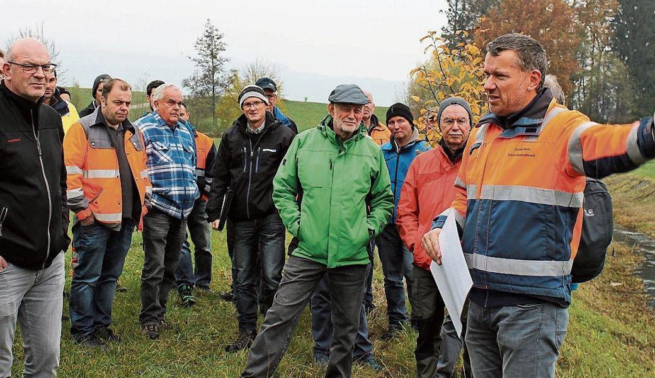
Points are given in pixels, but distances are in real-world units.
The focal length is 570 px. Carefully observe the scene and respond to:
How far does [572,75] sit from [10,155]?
44716 mm

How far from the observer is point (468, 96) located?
6.29m

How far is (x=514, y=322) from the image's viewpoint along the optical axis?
2770 millimetres

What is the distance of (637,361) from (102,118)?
257 inches

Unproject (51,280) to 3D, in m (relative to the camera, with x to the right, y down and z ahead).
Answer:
(-1.71, 0.57, 3.54)

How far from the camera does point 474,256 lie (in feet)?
9.62

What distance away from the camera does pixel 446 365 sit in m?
4.66

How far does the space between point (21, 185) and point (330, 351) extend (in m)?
2.48

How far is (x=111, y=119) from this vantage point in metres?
5.34

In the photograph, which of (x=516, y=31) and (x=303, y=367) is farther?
(x=516, y=31)

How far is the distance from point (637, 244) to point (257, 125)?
13.4 metres

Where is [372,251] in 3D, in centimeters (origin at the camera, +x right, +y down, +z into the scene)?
(37, 52, 469)

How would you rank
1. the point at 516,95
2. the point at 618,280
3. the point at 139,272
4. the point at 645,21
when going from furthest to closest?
the point at 645,21
the point at 618,280
the point at 139,272
the point at 516,95

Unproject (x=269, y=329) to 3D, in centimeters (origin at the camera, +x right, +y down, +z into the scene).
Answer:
(-44, 106, 430)

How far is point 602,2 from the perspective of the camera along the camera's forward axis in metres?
37.4

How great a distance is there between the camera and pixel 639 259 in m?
13.4

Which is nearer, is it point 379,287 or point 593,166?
point 593,166

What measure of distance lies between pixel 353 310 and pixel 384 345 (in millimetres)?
1569

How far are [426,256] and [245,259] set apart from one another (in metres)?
1.76

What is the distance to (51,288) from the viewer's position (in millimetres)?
3525

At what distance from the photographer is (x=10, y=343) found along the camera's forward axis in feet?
11.0

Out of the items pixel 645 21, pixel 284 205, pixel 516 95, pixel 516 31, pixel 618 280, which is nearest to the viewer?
pixel 516 95

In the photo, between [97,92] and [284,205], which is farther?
[97,92]
